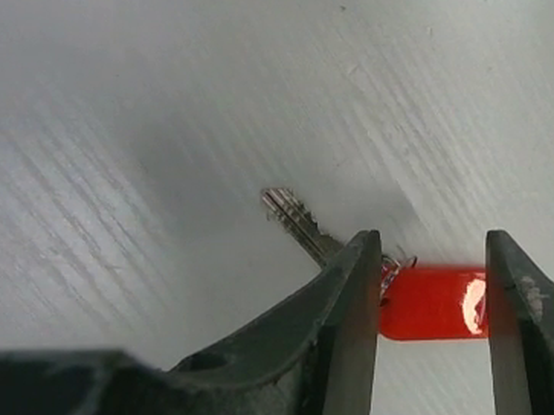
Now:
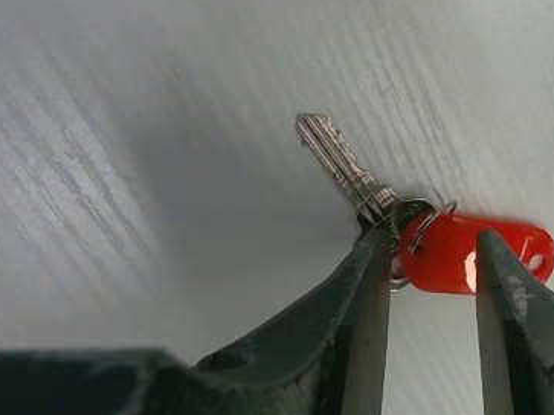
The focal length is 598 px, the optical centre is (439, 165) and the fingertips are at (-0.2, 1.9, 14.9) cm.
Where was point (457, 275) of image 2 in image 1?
[424, 323]
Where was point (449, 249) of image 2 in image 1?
[414, 300]
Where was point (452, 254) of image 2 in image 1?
[418, 304]
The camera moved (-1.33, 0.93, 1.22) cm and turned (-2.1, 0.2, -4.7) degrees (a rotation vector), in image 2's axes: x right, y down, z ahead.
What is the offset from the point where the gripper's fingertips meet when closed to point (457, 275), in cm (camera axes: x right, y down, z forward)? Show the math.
Same point in image 1: (424, 323)
Lens distortion: small
Corrected for the turn = (424, 323) rotated by (2.1, -0.2, 4.7) degrees = (410, 298)
Shift in x = 410 − 457 = -47 px
Pixels from centre = 410 − 439 = -29 px
Depth = (focal length × move right − pixels from centre × move ahead) / shift = (598 × (-1.33) − (-29) × 1.22) / (-47) = (-795.34 − (-35.38)) / (-47) = -759.96 / (-47) = 16.2 cm
Right of the camera = (x − centre x) × depth / focal length = (457 − 439) × 16.2 / 598 = 0.5 cm
Down from the camera = (y − centre y) × depth / focal length = (275 − 165) × 16.2 / 598 = 3.0 cm
Offset = (right, down, depth) − fingertips = (0.5, 3.0, 16.2) − (-0.2, 1.9, 14.9) = (0.7, 1.1, 1.3) cm
Between the fingers? maybe
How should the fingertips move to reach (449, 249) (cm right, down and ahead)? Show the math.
Same point in image 1: (414, 300)
Lens distortion: small
Corrected for the turn = (414, 300) rotated by (2.1, -0.2, 4.7) degrees = (402, 275)
Shift in x = 402 − 449 = -47 px
Pixels from centre = 402 − 439 = -37 px
Depth = (focal length × move right − pixels from centre × move ahead) / shift = (598 × (-1.33) − (-37) × 1.22) / (-47) = (-795.34 − (-45.14)) / (-47) = -750.2 / (-47) = 16.0 cm
Right of the camera = (x − centre x) × depth / focal length = (449 − 439) × 16.0 / 598 = 0.3 cm
Down from the camera = (y − centre y) × depth / focal length = (249 − 165) × 16.0 / 598 = 2.2 cm
Offset = (right, down, depth) − fingertips = (0.3, 2.2, 16.0) − (-0.2, 1.9, 14.9) = (0.5, 0.3, 1.1) cm
Between the fingers? maybe
